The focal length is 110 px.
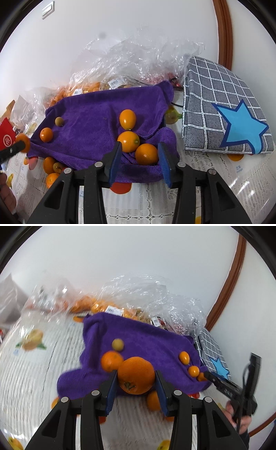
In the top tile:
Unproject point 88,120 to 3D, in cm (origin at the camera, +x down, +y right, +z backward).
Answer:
(0.7, -12.8, -24.1)

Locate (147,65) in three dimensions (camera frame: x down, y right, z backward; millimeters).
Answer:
(-158, 22, -297)

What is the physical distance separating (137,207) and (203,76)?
319mm

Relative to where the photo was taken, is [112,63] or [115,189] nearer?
[115,189]

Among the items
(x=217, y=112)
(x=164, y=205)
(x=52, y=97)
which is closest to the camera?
(x=164, y=205)

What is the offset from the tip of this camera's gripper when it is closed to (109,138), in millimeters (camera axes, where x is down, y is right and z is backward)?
(3, -56, -59)

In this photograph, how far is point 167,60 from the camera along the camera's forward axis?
24.1 cm

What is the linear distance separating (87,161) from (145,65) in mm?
296

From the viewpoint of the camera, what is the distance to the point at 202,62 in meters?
0.267

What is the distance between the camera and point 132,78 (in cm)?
30.4

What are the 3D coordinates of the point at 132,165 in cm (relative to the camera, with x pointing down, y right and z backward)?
(5.5, -0.8, -11.2)

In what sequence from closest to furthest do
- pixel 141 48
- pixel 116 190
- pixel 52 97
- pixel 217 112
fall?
pixel 116 190 < pixel 217 112 < pixel 141 48 < pixel 52 97

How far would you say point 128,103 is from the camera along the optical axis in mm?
266

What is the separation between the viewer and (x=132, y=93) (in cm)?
26.6

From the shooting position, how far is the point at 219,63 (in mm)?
365

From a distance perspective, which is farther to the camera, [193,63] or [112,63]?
[112,63]

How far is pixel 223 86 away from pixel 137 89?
239 mm

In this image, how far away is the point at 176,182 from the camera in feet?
0.207

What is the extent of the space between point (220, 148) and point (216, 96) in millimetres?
143

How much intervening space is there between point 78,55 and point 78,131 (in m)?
0.360

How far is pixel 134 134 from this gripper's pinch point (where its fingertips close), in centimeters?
3.0

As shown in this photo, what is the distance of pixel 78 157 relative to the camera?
0.163 m

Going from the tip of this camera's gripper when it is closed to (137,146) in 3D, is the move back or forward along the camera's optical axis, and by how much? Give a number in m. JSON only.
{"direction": "forward", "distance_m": 0.021}

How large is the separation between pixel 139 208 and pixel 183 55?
0.316m

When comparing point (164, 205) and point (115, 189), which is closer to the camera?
point (164, 205)

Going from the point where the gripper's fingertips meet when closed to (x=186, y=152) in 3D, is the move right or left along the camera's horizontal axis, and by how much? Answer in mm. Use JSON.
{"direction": "right", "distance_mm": 73}

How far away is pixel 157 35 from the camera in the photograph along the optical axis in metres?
0.205
